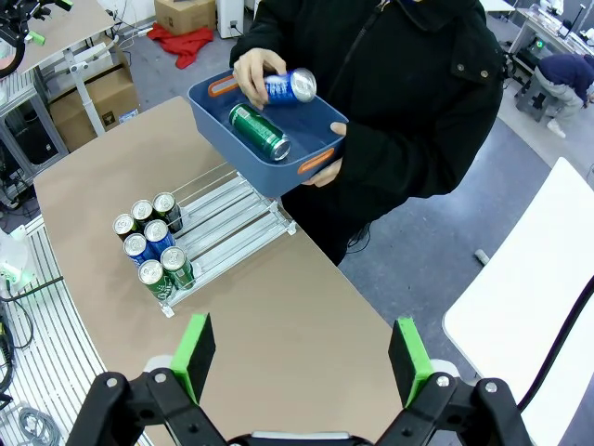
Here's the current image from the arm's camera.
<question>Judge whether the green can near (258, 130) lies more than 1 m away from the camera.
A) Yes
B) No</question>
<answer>B</answer>
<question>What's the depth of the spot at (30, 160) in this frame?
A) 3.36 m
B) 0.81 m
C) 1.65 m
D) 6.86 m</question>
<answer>C</answer>
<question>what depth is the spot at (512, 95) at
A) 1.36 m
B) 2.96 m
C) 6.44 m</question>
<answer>B</answer>
